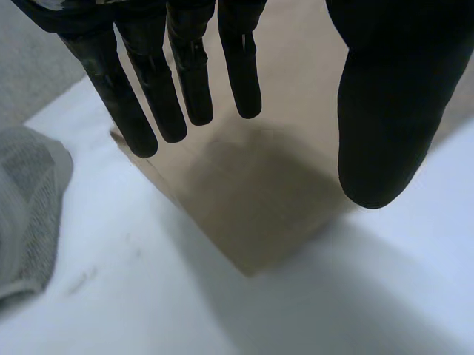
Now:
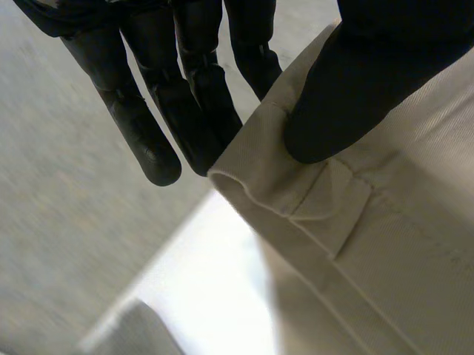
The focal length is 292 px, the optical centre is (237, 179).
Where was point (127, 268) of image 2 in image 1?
[10, 112]
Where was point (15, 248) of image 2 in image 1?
out of view
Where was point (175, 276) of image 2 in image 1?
[60, 114]
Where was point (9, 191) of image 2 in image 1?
out of view
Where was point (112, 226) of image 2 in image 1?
out of view
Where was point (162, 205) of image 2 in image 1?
[53, 61]
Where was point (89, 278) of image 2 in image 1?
out of view
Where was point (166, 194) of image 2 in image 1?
[58, 51]
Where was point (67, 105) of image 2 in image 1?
out of view
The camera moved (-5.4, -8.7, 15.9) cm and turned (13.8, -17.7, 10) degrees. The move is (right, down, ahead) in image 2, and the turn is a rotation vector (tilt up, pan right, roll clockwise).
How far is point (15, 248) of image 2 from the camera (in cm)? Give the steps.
Same point in image 1: out of view, so can't triangulate
Estimated depth ≈ 50.4 cm
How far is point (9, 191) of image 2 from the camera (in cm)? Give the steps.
Same point in image 1: out of view, so can't triangulate
Estimated depth ≈ 49.0 cm
